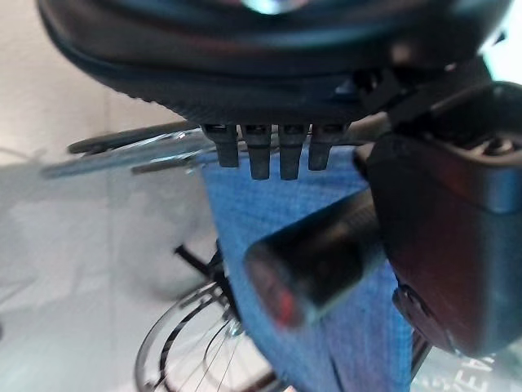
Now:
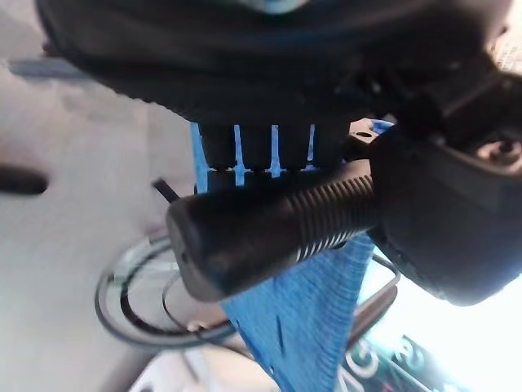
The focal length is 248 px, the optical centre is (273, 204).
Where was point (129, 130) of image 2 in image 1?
[145, 204]
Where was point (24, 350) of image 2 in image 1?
out of view
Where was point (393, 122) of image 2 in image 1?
on the gripper
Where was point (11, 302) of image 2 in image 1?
out of view
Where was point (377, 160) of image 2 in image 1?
on the gripper
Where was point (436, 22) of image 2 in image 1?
on the gripper
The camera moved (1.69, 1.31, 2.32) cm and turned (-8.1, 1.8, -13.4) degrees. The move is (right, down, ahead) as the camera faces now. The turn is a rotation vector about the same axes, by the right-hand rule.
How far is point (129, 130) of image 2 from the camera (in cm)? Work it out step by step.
In image 1: (145, 204)
Lens distortion: small
Corrected for the turn = (145, 204) rotated by (8.1, -1.8, 13.4) degrees = (140, 137)
Shift in x = 140 − 129 = 11 px
Pixels from centre = 140 − 273 = -133 px
Depth = (focal length × move right − pixels from centre × move ahead) ÷ shift = (248 × 1.69 − (-133) × 2.32) ÷ 11 = (419.12 − (-308.56)) ÷ 11 = 727.68 ÷ 11 = 66.2 cm
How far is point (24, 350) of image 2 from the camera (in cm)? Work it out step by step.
In image 1: out of view, so can't triangulate
Depth by eye ≈ 68.0 cm
